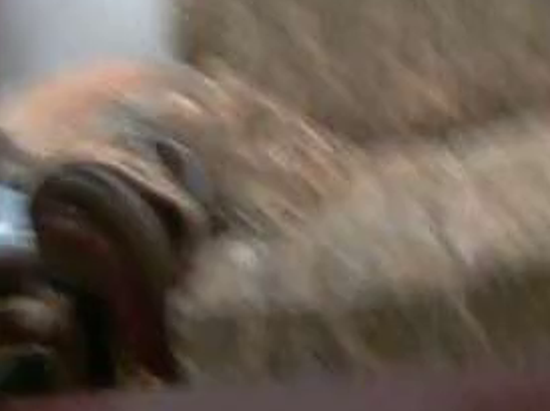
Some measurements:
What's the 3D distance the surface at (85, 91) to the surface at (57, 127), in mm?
141
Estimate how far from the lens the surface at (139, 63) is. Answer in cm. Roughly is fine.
206
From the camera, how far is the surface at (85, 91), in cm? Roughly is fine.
185
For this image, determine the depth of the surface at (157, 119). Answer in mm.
1424
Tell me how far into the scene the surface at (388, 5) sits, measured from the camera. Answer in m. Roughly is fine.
1.65
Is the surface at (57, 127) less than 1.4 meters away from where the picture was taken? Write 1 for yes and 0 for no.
0
